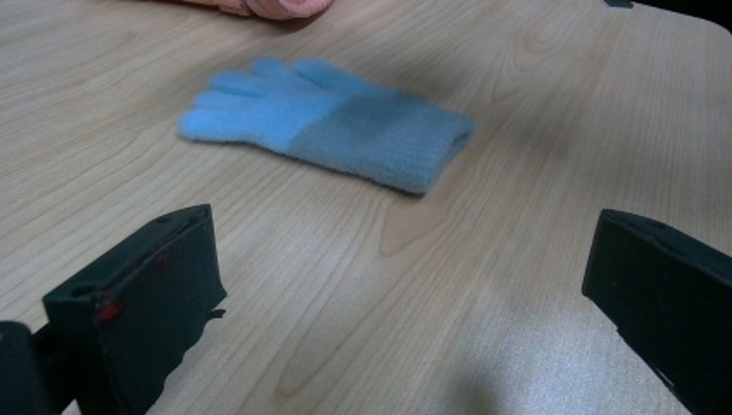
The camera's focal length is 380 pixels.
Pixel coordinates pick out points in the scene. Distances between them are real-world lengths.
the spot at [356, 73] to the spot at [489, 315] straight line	16.2 centimeters.
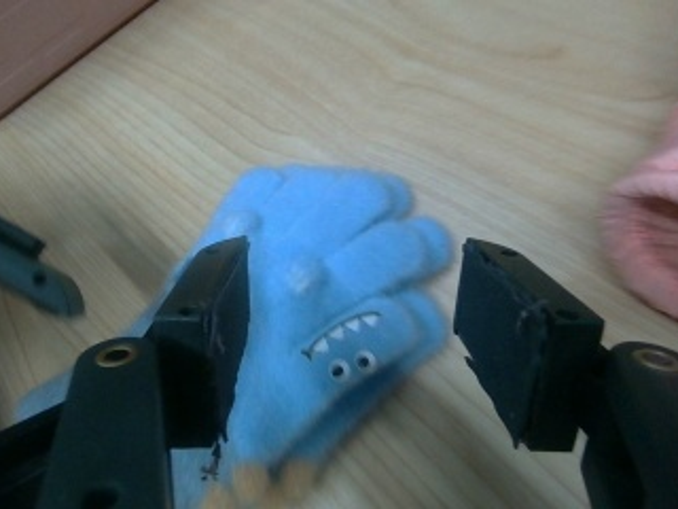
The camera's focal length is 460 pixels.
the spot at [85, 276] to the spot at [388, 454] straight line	13.7 centimeters.
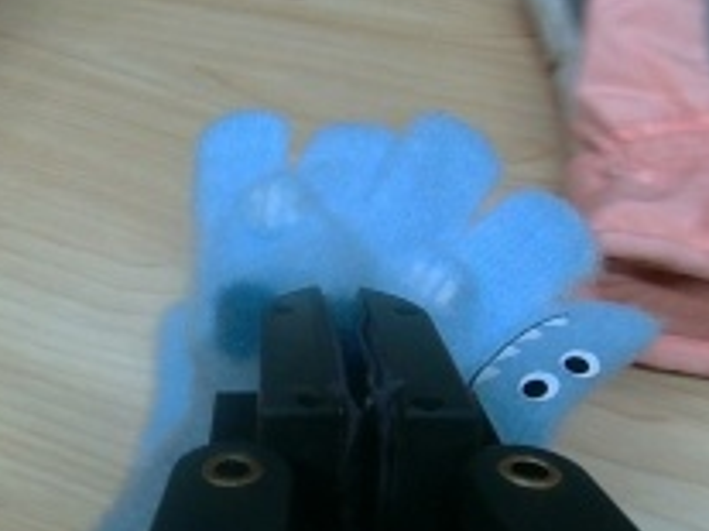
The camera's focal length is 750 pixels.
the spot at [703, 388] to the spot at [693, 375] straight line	0.5 centimeters.
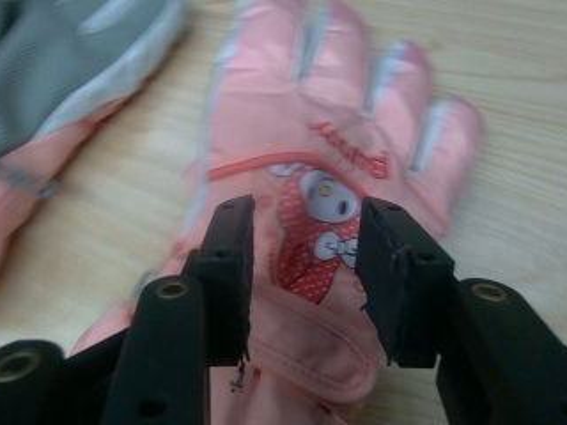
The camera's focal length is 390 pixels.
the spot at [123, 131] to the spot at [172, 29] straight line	5.6 centimeters.
